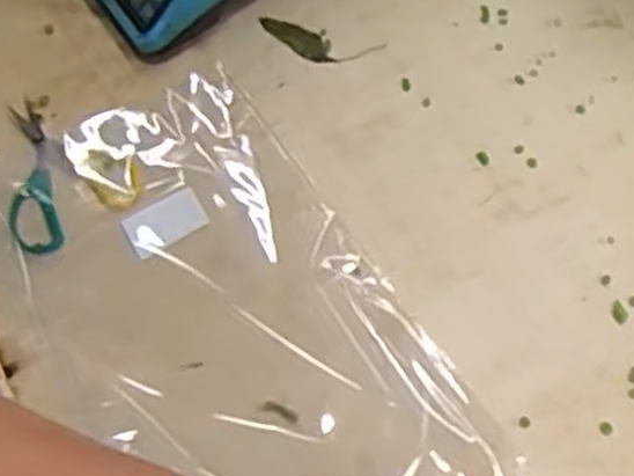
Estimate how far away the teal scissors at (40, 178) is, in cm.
71.9
